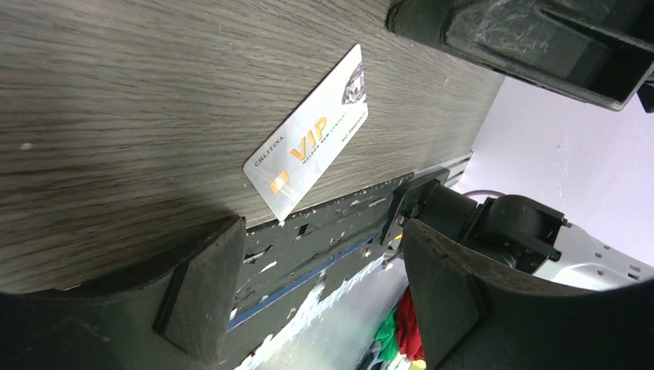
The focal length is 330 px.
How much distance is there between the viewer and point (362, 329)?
1.770 ft

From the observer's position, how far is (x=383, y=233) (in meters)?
0.351

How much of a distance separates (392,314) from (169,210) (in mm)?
699

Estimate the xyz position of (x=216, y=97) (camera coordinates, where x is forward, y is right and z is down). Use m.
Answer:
(0.109, -0.036, -0.030)

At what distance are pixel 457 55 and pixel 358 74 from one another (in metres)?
0.056

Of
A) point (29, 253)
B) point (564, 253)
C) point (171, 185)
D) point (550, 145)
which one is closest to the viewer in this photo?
point (29, 253)

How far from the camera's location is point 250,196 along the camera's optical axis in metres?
0.149

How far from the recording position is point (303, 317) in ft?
0.894

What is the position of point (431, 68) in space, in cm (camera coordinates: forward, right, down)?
(26.0, 8.2, -9.3)

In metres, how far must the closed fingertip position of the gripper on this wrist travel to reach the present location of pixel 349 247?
0.152

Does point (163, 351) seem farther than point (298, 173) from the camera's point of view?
No

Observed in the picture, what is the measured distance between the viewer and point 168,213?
0.379 feet

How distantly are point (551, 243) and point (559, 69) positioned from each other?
251 mm

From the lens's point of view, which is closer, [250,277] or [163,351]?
[163,351]

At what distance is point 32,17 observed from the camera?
6.5 cm

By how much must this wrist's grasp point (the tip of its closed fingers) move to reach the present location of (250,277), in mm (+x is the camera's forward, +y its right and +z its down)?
(30, -39, 31)

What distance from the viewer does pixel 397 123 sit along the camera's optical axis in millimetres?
255

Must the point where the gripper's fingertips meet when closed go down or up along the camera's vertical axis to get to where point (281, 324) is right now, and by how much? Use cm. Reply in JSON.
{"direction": "down", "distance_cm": 8.1}

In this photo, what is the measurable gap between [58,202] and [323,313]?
10.51 inches

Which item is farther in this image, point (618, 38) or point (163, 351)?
point (618, 38)

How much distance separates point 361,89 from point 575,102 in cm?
55.1

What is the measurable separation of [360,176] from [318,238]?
0.054 metres

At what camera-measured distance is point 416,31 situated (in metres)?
0.175

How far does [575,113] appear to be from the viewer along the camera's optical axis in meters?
0.559

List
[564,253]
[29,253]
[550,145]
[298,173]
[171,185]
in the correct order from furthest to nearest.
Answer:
[550,145] > [564,253] > [298,173] > [171,185] > [29,253]

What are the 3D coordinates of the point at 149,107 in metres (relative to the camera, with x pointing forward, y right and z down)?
(0.093, -0.050, -0.022)

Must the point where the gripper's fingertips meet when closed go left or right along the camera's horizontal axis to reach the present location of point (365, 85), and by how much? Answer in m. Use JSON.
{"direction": "right", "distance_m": 0.024}
